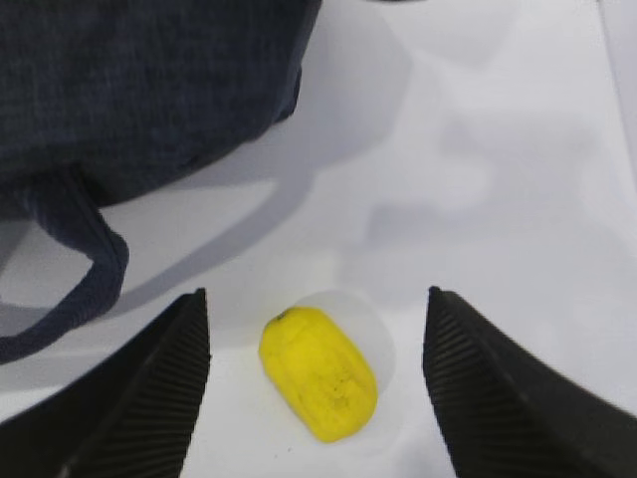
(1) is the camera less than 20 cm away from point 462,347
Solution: yes
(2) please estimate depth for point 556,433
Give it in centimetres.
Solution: It's roughly 6.4 cm from the lens.
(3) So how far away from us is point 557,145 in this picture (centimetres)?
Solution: Point 557,145 sits about 35.3 cm away.
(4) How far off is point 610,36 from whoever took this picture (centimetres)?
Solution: That's 38.4 cm.
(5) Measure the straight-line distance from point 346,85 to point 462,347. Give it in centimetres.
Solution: Around 24.1 cm, point to point.
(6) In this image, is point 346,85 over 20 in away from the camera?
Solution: no
